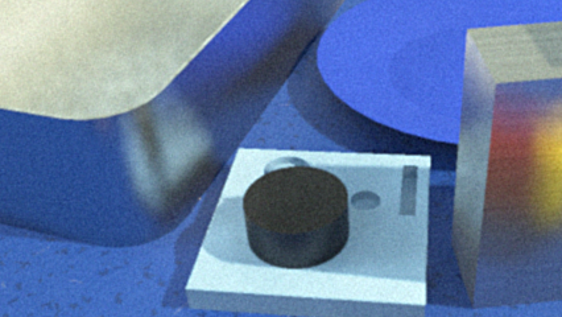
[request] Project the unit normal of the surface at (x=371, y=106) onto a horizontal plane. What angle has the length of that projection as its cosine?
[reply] 70 deg
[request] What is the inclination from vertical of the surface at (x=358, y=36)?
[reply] 70 deg
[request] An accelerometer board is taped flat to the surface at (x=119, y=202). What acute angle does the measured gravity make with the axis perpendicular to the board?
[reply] 90 deg
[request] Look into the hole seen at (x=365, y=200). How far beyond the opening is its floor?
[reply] 0.006 metres
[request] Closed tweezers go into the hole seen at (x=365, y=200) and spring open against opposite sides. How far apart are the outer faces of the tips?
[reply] 0.015 metres
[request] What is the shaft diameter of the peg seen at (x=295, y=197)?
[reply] 0.049 metres
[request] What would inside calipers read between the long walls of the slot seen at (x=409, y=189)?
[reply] 0.008 metres
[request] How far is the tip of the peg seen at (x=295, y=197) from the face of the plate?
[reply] 0.022 metres
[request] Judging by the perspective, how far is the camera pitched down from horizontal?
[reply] 36 deg
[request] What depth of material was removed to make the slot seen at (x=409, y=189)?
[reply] 0.009 metres
